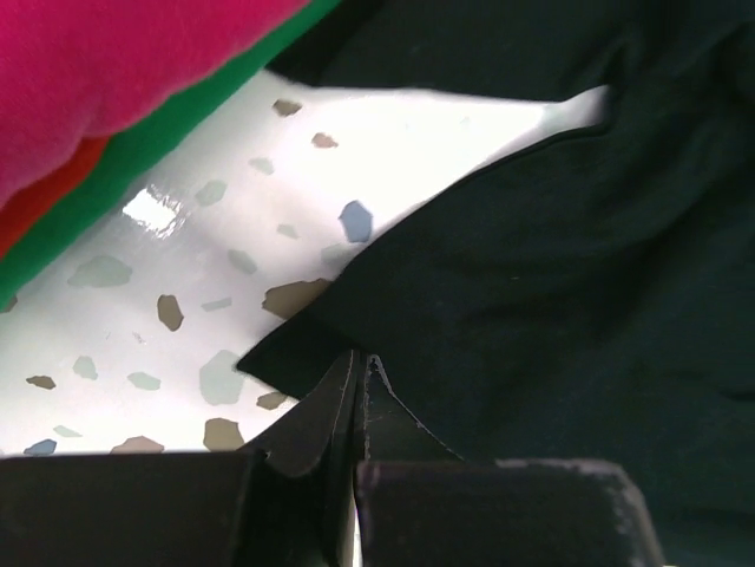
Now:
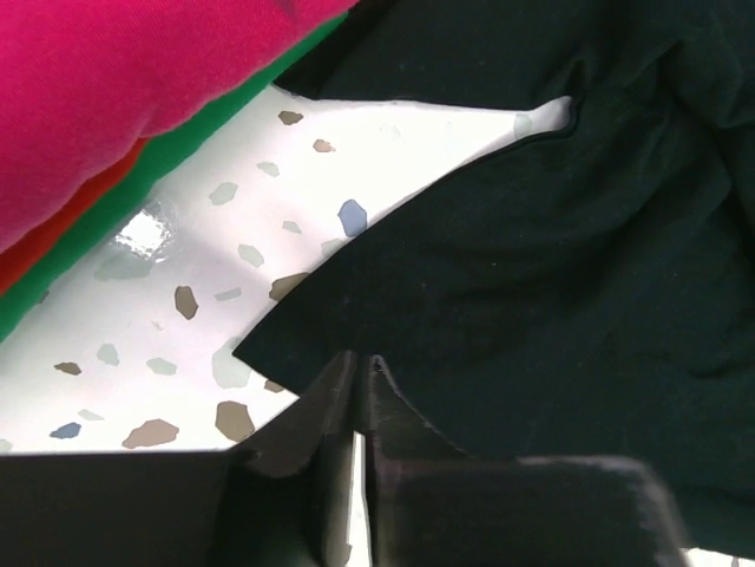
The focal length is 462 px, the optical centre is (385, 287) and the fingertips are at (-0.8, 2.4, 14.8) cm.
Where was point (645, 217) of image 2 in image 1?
[688, 226]
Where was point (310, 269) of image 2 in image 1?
[309, 278]
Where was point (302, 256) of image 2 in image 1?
[299, 264]
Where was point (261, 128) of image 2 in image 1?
[253, 119]
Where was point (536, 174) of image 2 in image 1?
[563, 176]
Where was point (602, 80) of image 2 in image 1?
[647, 68]
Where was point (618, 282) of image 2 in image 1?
[654, 298]
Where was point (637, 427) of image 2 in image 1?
[663, 449]
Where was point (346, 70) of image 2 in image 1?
[350, 53]
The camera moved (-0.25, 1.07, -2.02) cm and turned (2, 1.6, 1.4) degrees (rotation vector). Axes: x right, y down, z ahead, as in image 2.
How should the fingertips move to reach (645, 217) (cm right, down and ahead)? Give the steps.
In image 1: (688, 226)
Lens distortion: small
Corrected for the turn = (688, 226) rotated by (-2, -1.6, -1.4) degrees = (667, 236)
Shift in x = 667 - 645 = 22 px
Pixels from centre = 667 - 385 = 282 px
Depth = (focal length * move right - pixels from centre * move ahead) / shift = (462 * (-0.25) - 282 * (-2.02)) / 22 = (-115.5 - (-569.64)) / 22 = 454.14 / 22 = 20.6 cm
Right of the camera ~ 11.8 cm
Down from the camera ~ -3.1 cm
From the fingertips = (right, down, depth) - fingertips = (11.8, -3.1, 20.6) - (-0.8, 2.4, 14.8) = (12.6, -5.5, 5.8) cm
Is that point where the fingertips would close? no
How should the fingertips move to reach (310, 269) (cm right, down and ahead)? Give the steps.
In image 1: (309, 278)
Lens distortion: small
Corrected for the turn = (309, 278) rotated by (-2, -1.6, -1.4) degrees = (296, 296)
Shift in y = 296 - 269 = 27 px
Pixels from centre = 296 - 287 = 9 px
Depth = (focal length * move down - pixels from centre * move ahead) / shift = (462 * 1.07 - 9 * (-2.02)) / 27 = (494.34 - (-18.18)) / 27 = 512.52 / 27 = 19.0 cm
Right of the camera = (x - centre x) * depth / focal length = (310 - 385) * 19.0 / 462 = -3.1 cm
Down from the camera = (y - centre y) * depth / focal length = (269 - 287) * 19.0 / 462 = -0.7 cm
From the fingertips = (right, down, depth) - fingertips = (-3.1, -0.7, 19.0) - (-0.8, 2.4, 14.8) = (-2.3, -3.1, 4.2) cm
Is that point where the fingertips would close? no
